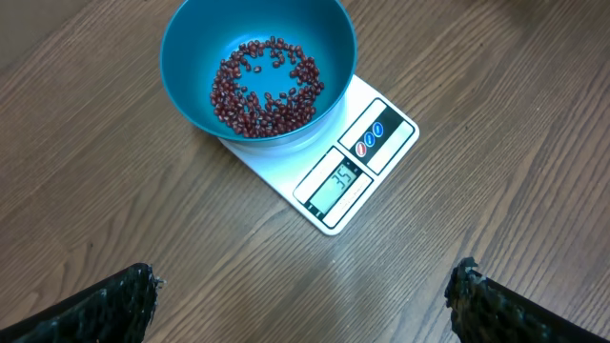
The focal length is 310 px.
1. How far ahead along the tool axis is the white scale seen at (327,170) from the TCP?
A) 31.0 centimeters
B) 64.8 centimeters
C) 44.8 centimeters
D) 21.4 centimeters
D
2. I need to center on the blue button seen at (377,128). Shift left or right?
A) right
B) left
A
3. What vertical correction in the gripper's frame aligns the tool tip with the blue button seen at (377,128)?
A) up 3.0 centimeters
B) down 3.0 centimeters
B
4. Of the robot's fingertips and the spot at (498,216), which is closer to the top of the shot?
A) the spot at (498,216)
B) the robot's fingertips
A
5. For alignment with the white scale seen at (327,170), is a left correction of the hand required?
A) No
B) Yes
A
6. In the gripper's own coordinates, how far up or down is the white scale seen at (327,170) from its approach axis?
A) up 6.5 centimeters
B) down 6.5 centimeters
B
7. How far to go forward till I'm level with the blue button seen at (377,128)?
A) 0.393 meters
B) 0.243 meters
B
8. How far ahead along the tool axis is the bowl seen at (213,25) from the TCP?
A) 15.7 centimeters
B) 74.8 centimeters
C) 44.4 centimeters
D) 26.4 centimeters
D
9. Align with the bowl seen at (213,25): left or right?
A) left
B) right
A
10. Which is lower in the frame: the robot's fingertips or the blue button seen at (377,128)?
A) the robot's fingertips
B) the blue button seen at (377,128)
A
